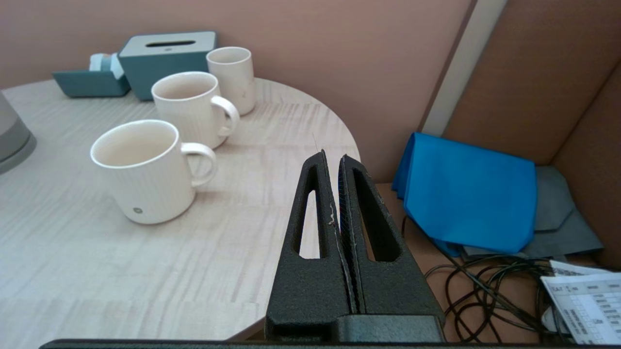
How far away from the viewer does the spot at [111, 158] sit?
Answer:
Close to 359 millimetres.
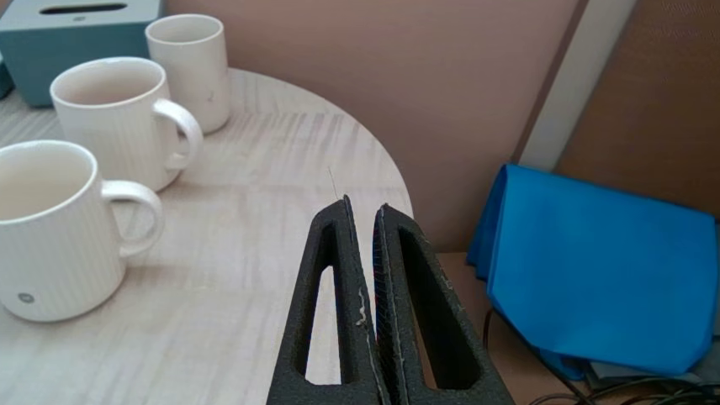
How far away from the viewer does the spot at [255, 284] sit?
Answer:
Close to 393 millimetres.
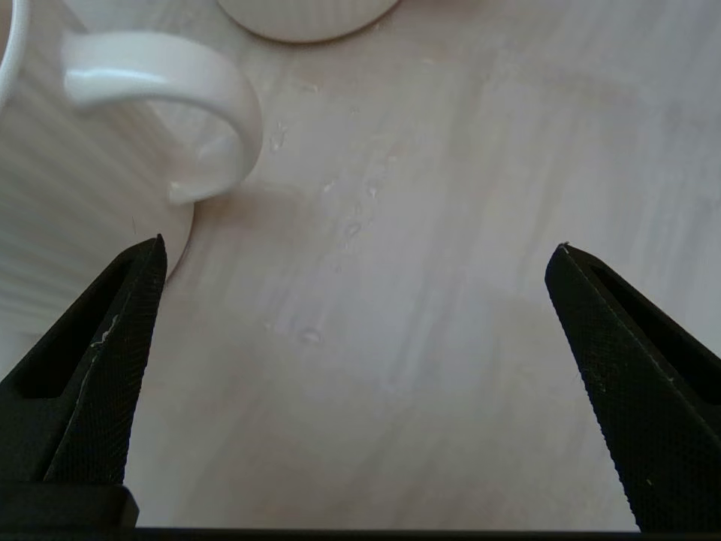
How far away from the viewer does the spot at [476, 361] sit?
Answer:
Close to 159 millimetres.
